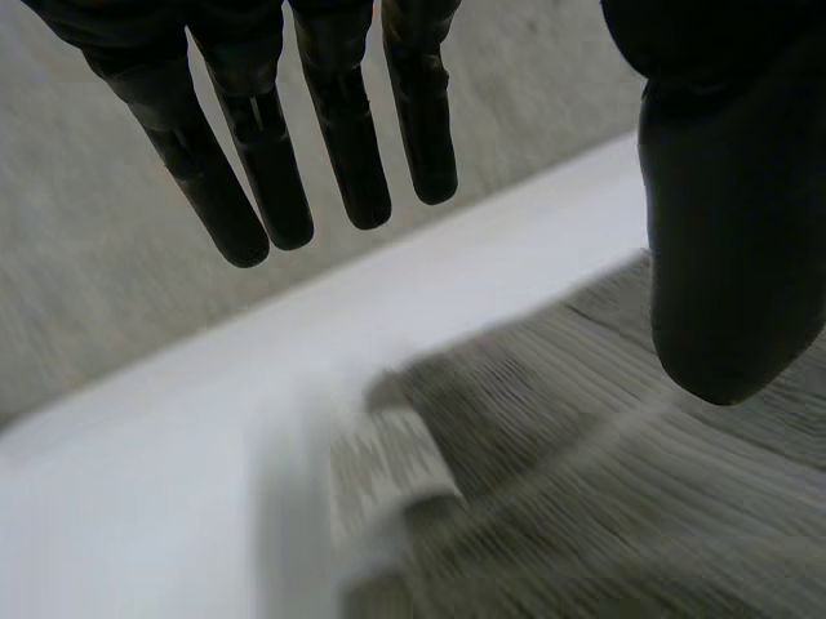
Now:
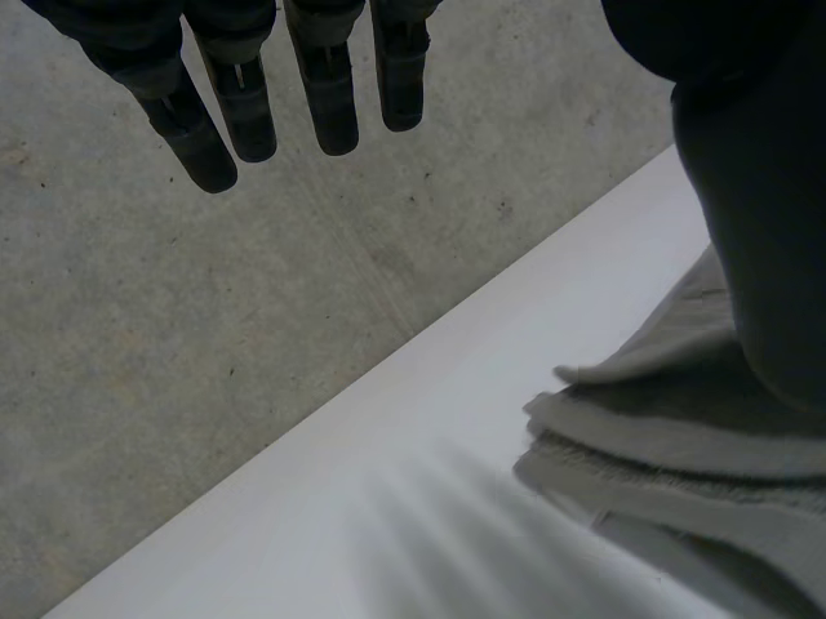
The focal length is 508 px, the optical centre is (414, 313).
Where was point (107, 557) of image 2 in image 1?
[120, 361]
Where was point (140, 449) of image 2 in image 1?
[172, 248]
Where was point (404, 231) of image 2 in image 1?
[515, 63]
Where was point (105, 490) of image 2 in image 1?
[126, 286]
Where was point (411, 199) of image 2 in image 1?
[531, 24]
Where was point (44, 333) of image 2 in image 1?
[78, 78]
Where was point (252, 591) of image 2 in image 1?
[315, 393]
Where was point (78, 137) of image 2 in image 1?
out of view
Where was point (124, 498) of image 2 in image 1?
[147, 300]
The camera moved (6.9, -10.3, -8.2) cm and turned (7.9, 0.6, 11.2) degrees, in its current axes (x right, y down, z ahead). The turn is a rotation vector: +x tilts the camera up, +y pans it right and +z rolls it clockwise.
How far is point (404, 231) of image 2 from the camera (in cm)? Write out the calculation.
Match in image 1: (515, 63)
Lens distortion: small
Without the rotation = (515, 63) rotated by (-7.9, -0.6, -11.2) degrees = (463, 132)
Parallax in y = 132 − 231 = -99 px
Pixels from centre = 132 − 313 = -181 px
Depth = (focal length × move down − pixels from centre × move ahead) / parallax = (508 × (-10.3) − (-181) × (-8.2)) / (-99) = (-5232.4 − 1484.2) / (-99) = -6716.6 / (-99) = 67.8 cm
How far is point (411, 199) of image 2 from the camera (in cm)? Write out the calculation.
Match in image 1: (531, 24)
Lens distortion: small
Without the rotation = (531, 24) rotated by (-7.9, -0.6, -11.2) degrees = (470, 95)
Parallax in y = 95 − 199 = -104 px
Pixels from centre = 95 − 313 = -218 px
Depth = (focal length × move down − pixels from centre × move ahead) / parallax = (508 × (-10.3) − (-218) × (-8.2)) / (-104) = (-5232.4 − 1787.6) / (-104) = -7020 / (-104) = 67.5 cm
